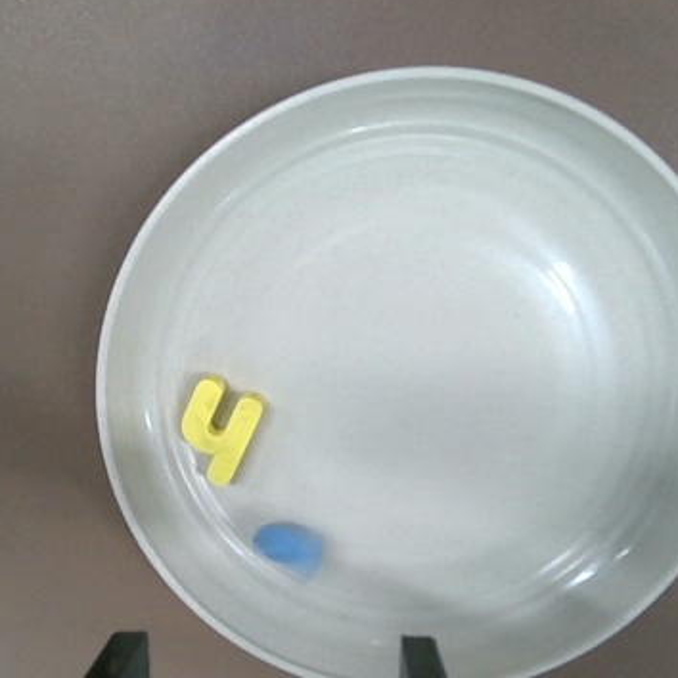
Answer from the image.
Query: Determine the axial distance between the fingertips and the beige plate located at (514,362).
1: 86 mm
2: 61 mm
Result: 1
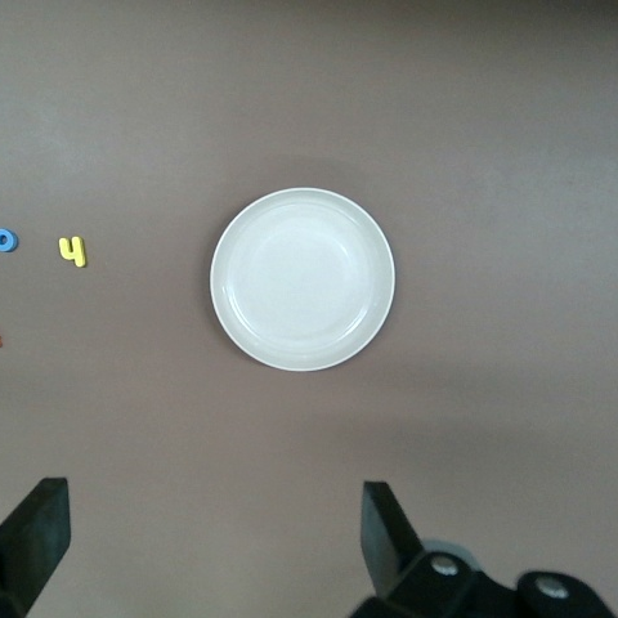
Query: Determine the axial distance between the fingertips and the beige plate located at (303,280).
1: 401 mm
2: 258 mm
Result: 1
